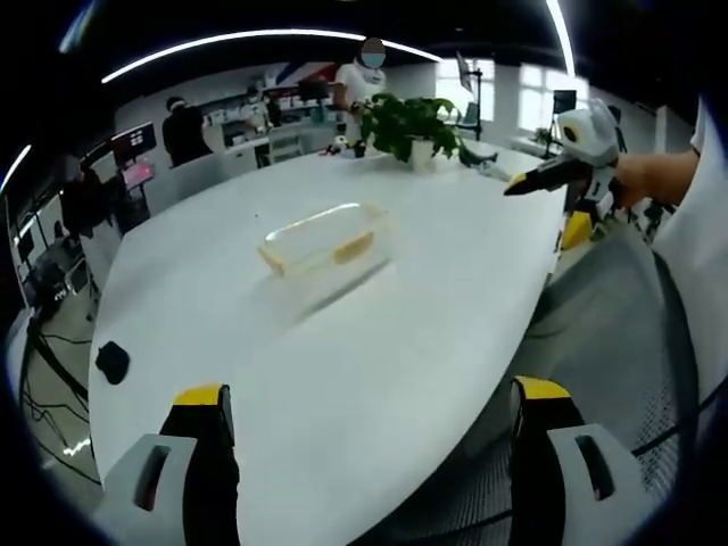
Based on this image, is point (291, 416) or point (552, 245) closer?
point (291, 416)

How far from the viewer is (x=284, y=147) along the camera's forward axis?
252.5cm

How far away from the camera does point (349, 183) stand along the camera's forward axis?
69.3cm

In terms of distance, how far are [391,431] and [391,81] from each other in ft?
21.792

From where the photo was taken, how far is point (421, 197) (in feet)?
1.931

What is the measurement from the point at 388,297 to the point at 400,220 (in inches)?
8.88

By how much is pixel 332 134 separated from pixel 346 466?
3.253 meters

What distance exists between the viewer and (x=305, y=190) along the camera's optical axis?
666mm

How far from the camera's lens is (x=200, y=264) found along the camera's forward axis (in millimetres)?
399

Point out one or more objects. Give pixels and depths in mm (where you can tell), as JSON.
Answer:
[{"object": "yellow latch", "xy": [354, 247], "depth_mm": 295}, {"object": "clear container", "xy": [327, 239]}]

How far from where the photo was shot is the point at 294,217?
0.521 metres

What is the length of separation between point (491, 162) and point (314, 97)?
3.746 meters

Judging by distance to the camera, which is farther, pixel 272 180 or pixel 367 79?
pixel 367 79

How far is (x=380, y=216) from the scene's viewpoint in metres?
0.348

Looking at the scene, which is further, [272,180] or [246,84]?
[246,84]

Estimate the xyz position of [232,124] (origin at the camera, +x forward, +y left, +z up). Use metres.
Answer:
(3.465, 2.668, 2.906)

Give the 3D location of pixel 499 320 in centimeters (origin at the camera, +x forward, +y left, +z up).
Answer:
(27.4, -16.7, -5.9)

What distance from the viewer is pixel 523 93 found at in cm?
294.0
